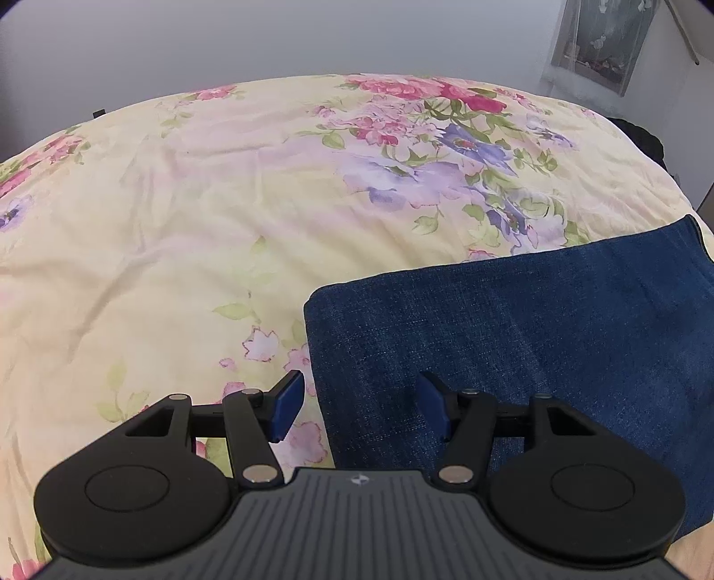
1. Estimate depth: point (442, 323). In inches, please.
Looks like 8.0 inches.
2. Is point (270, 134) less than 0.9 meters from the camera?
yes
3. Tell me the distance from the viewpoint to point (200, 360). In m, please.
Close to 0.196 meters.
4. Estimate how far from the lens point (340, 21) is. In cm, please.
Looks like 112.7 centimeters.
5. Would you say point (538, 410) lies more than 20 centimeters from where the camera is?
no
